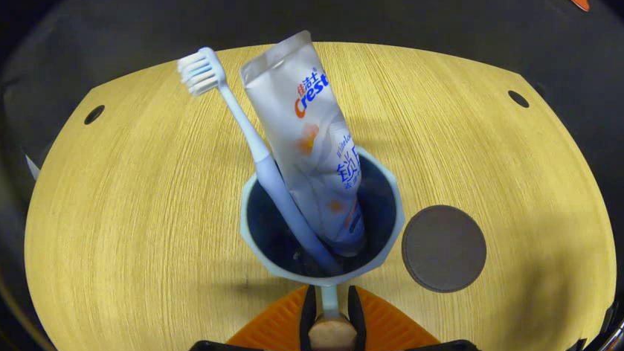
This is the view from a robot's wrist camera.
Taking depth into account, what's the distance between the spot at [413, 328] and the spot at [184, 312]?
Answer:
0.212 meters
So how far away from us is the spot at [357, 57] in this picture?
Answer:
0.375 meters
Out of the spot at [184, 312] and the spot at [361, 33], which one is the farther away?
Answer:
the spot at [361, 33]
The spot at [413, 328] or the spot at [489, 184]: which one is farther away from the camera?
Answer:
the spot at [489, 184]
Is the spot at [364, 337] further back in the scene than the spot at [243, 149]? True or false?
Answer:
false
Straight-line distance, the spot at [357, 57] to the spot at [361, 33]?
Answer:
0.085 meters
